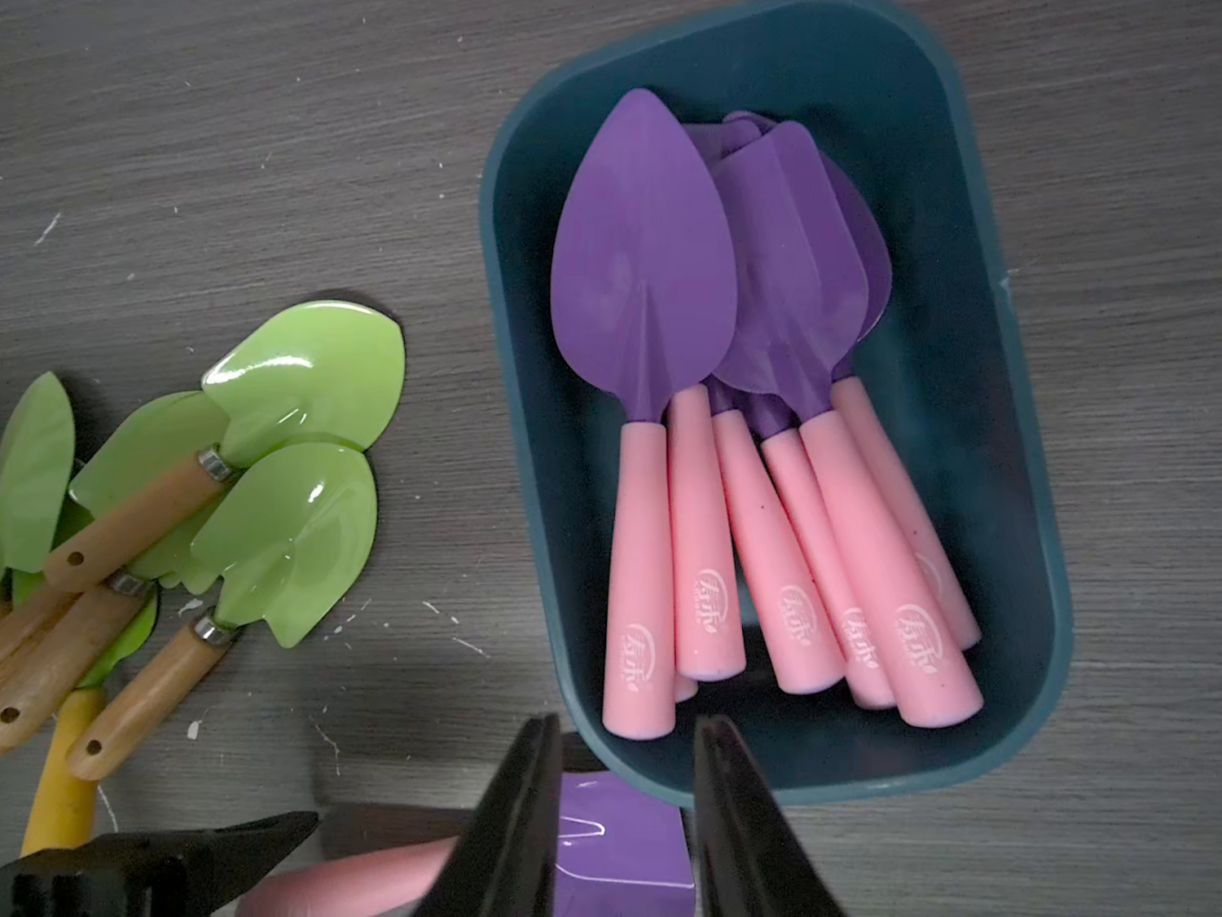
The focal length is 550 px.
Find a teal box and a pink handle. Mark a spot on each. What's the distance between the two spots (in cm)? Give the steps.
Teal box: pixel (820, 55), depth ~ 19.1 cm
Pink handle: pixel (853, 405), depth ~ 21.4 cm
Offset in the image plane ~ 11.5 cm
Depth offset = 21.4 - 19.1 = 2.3 cm
Straight-line distance = sqrt(offset in the image plane**2 + depth offset**2) = sqrt(11.5**2 + 2.3**2) = 11.7 cm
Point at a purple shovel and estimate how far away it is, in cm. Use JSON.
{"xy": [641, 256], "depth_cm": 21.1}
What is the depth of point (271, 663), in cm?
28.1
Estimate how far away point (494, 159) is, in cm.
19.5
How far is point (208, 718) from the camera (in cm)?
28.6
